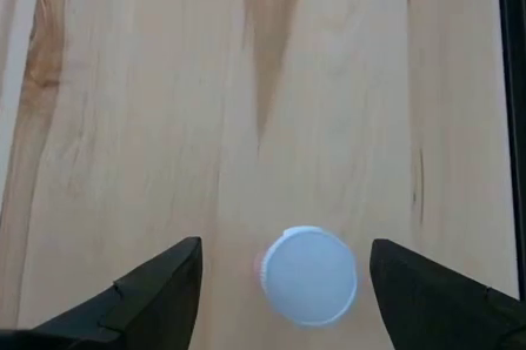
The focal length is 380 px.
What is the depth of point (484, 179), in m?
0.186
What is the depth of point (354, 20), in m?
0.191
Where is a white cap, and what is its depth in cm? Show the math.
Location: (307, 269)
Opposite edges: (278, 311), (341, 242)
Size in pixels = sqrt((341 - 278)**2 + (311 - 242)**2) = 93 px
Actual size ~ 2.6 cm
Distance from the camera = focal length * actual size / size in pixels = 380 * 2.6 / 93 = 10.6 cm
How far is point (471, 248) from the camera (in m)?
0.180
